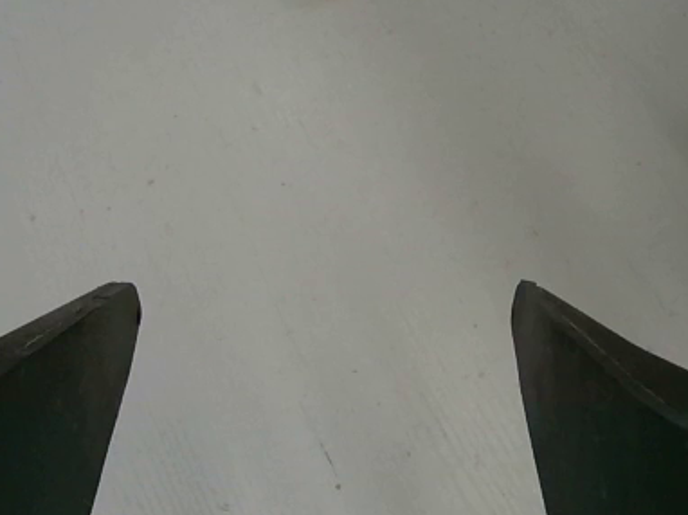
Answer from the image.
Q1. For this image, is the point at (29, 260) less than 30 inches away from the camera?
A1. Yes.

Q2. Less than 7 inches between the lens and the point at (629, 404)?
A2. Yes.

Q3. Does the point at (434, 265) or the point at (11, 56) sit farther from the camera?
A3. The point at (11, 56).

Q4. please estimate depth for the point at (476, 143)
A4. 14.7 inches.

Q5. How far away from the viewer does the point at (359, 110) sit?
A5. 15.1 inches.

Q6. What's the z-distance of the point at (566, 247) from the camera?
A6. 13.8 inches.

